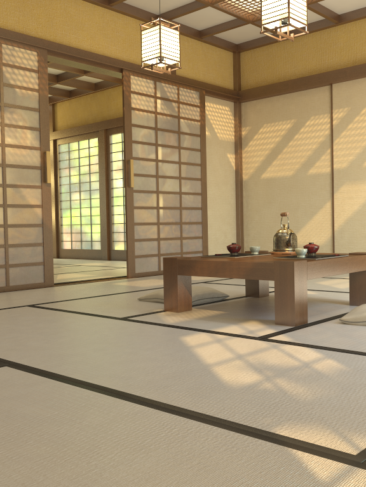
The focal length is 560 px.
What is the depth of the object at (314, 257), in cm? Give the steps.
Opposite edges: (273, 255), (348, 256)
True size ≈ 46.7 cm
Size in the image = sqrt((348 - 273)^2 + (256 - 255)^2) = 75 px
Depth = focal length * true size / size in the image = 560 * 46.7 / 75 = 348.7 cm
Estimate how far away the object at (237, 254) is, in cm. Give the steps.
Opposite edges: (205, 257), (269, 252)
True size ≈ 43.8 cm
Size in the image = sqrt((269 - 205)^2 + (257 - 252)^2) = 64 px
Depth = focal length * true size / size in the image = 560 * 43.8 / 64 = 383.2 cm
